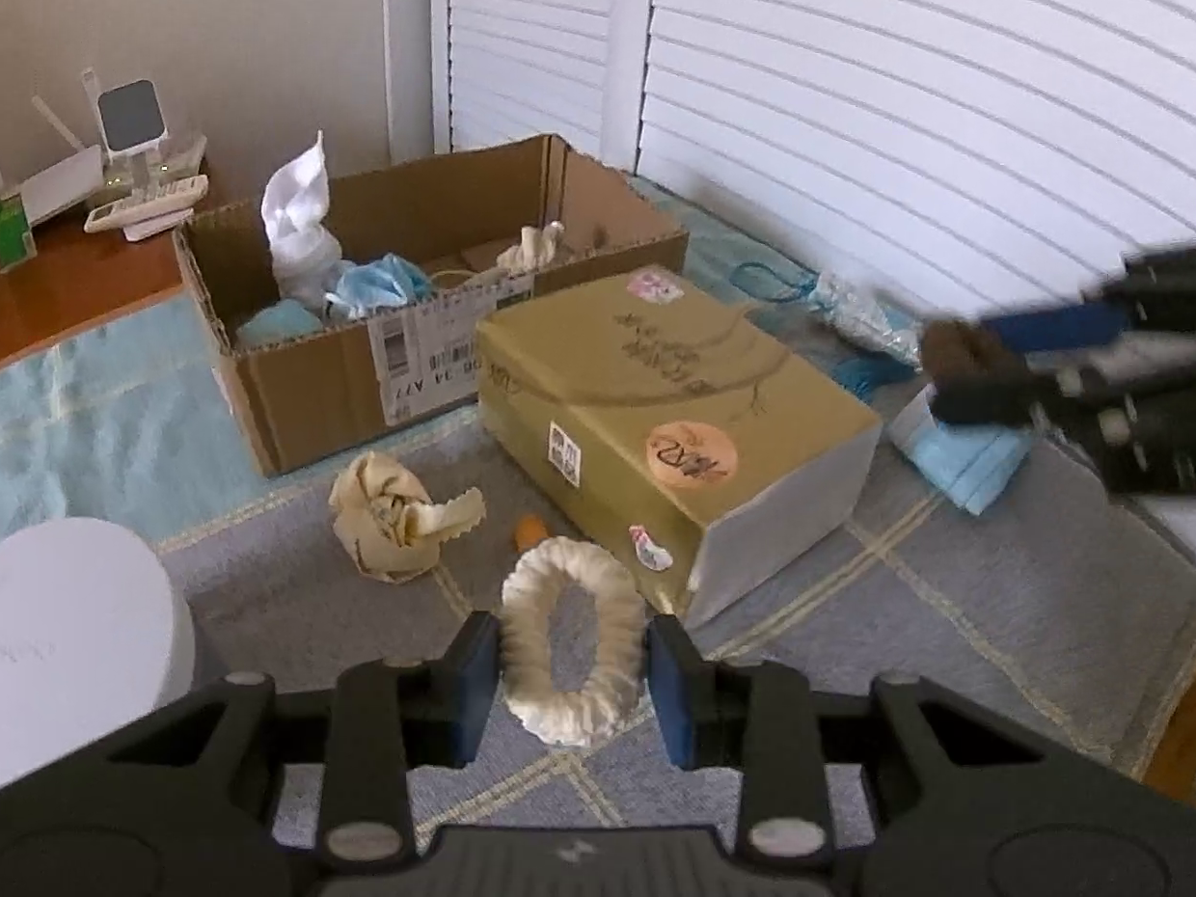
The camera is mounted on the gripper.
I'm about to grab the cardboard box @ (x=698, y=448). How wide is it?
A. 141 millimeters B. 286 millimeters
A
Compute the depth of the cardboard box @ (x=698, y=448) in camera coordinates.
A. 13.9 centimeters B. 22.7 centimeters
B
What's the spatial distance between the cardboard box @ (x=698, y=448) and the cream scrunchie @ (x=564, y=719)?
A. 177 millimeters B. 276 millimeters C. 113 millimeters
C
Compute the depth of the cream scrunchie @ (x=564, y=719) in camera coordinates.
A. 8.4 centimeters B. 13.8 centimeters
B
